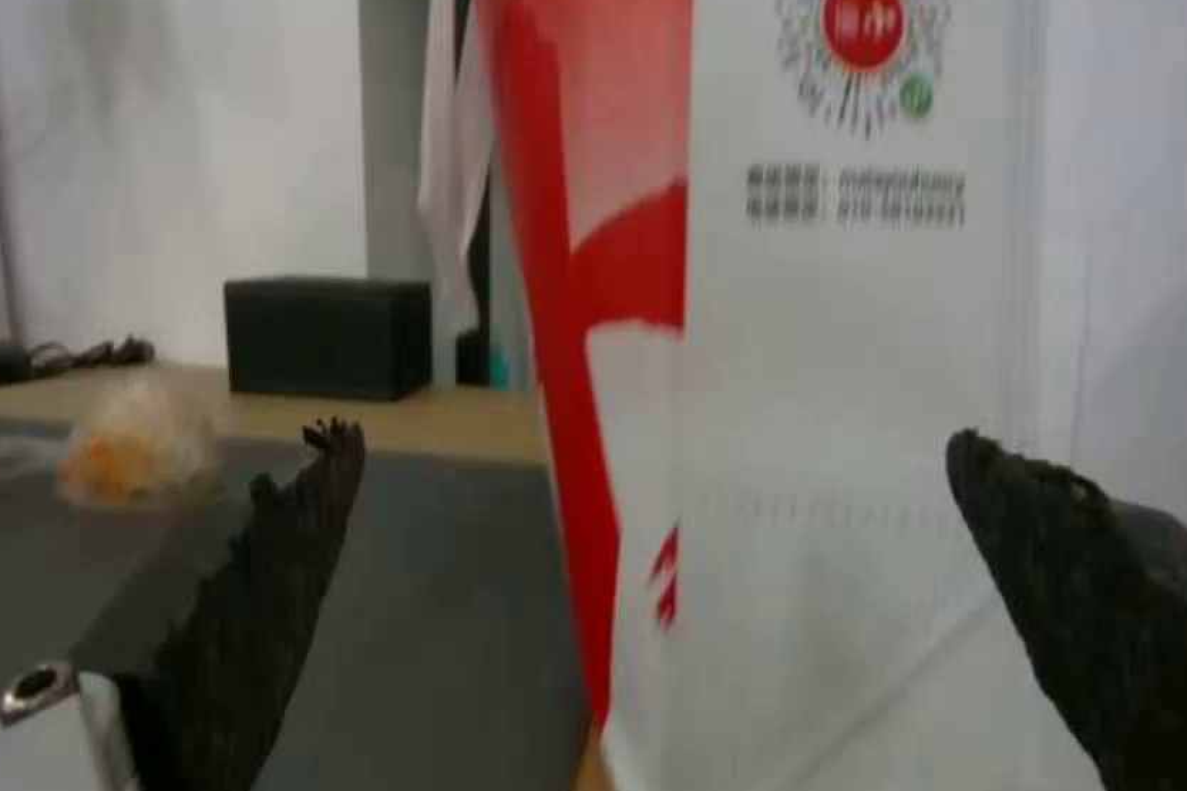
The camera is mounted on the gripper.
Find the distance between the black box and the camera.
76.6 cm
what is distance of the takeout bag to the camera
21.5 cm
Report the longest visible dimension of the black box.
22.5 cm
